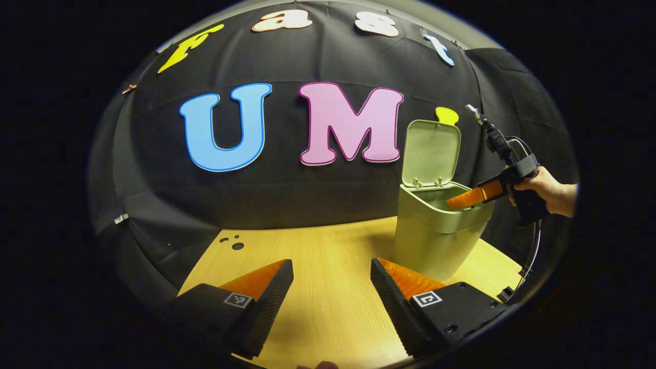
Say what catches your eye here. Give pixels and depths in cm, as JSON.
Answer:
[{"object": "lid", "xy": [431, 151], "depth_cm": 32.4}, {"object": "desk", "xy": [328, 307], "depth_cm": 26.9}]

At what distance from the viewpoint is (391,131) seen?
0.38 metres

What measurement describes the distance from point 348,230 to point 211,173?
492mm

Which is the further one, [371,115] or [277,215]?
[277,215]

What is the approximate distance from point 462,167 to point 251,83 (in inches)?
28.43

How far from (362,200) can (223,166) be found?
0.43m

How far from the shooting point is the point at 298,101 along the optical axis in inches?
12.67

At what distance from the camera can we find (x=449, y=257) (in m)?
0.23

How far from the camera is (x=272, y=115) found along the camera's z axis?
1.076 feet

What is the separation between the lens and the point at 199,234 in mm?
493

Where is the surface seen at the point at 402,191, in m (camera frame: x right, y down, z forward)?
(0.162, 0.012, 0.330)

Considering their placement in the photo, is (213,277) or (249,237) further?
(249,237)

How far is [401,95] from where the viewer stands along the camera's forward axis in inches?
13.10

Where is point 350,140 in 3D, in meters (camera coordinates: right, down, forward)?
(0.055, -0.127, 0.381)

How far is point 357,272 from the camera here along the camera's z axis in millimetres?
377

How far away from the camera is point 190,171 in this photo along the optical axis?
13.70 inches

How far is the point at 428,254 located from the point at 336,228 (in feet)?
1.20

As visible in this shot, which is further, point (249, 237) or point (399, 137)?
point (249, 237)
